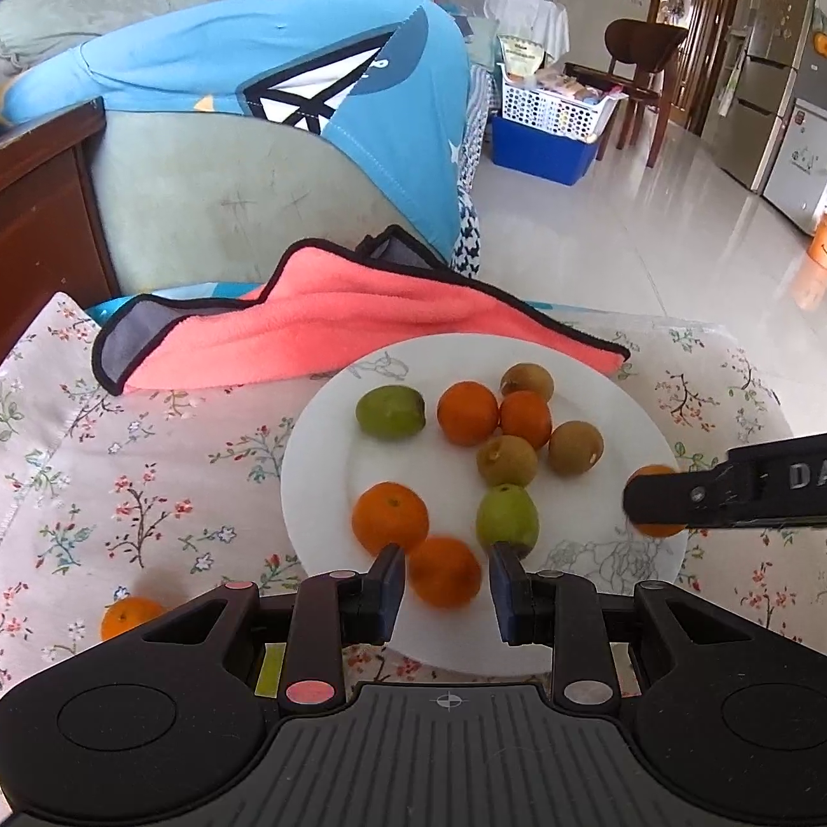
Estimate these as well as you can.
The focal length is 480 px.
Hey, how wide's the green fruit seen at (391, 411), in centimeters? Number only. 3.5
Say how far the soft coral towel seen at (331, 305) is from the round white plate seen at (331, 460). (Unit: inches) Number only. 4.2
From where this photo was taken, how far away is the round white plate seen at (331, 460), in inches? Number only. 9.0
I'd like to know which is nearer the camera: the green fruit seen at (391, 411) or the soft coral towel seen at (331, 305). green fruit
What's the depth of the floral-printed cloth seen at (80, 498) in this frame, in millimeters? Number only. 203
